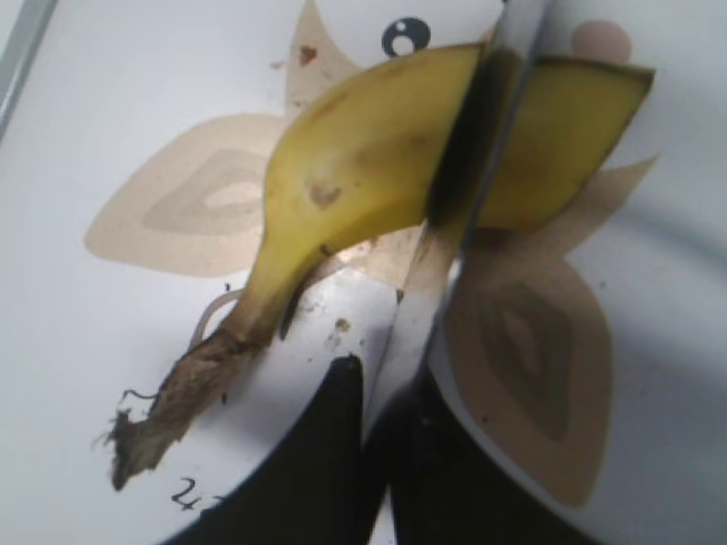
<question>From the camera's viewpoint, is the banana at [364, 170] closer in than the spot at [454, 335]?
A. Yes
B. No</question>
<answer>A.</answer>
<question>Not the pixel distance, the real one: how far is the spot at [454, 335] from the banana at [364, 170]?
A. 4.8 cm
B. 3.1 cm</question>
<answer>A.</answer>
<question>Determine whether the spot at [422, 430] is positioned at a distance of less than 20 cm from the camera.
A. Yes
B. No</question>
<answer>A.</answer>
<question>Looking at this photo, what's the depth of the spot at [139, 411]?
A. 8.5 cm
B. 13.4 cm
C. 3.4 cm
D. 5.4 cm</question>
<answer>B.</answer>
